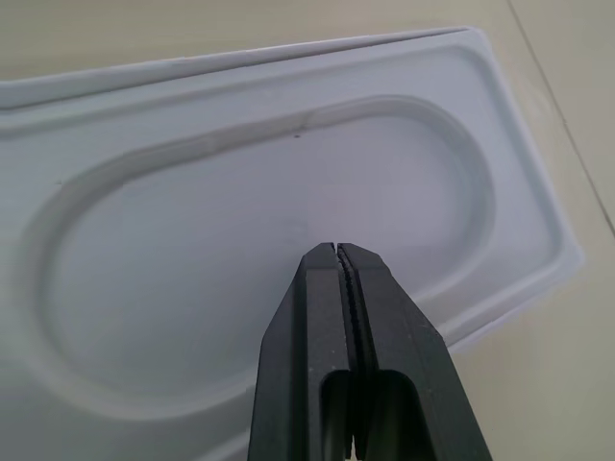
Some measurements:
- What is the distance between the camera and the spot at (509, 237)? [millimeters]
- 125 millimeters
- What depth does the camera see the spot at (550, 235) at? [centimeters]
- 13.9 centimeters
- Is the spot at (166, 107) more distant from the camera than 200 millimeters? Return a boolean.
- False
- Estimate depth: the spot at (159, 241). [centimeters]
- 8.9 centimeters
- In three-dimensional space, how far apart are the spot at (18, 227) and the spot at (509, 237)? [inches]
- 5.4 inches
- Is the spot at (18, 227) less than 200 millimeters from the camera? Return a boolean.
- True
